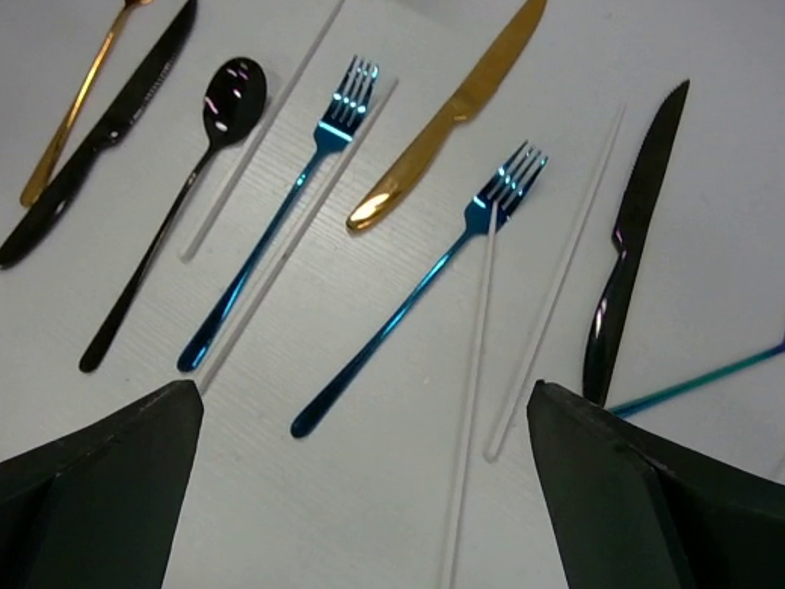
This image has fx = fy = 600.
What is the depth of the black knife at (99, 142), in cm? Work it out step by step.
Actual size ≈ 19.9 cm
Opposite edges: (4, 268), (195, 17)
Apparent size = √((195 − 4)² + (268 − 17)²) = 315 px
Depth = focal length × actual size / apparent size = 600 × 19.9 / 315 = 37.9 cm
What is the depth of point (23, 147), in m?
0.37
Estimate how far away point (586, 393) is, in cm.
32.3
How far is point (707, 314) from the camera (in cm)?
33.3
